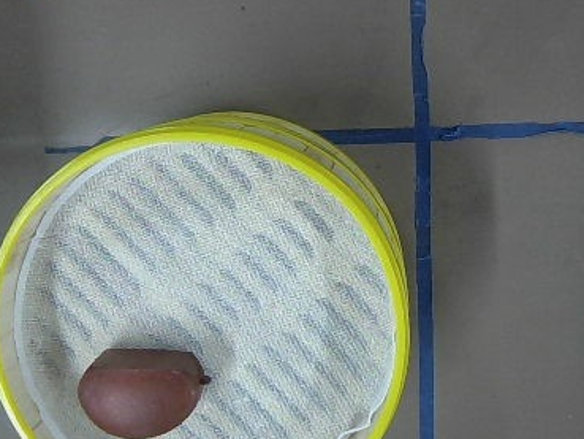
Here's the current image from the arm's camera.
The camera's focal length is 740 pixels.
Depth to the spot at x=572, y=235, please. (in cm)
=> The spot at x=572, y=235 sits about 47.6 cm away.
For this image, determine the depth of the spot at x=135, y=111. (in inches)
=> Estimated at 19.4 in.
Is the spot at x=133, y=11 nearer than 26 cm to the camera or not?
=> No
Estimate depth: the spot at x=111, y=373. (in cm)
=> 41.1 cm.
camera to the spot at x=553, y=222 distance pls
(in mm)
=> It's about 476 mm away.
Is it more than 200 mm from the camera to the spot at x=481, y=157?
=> Yes
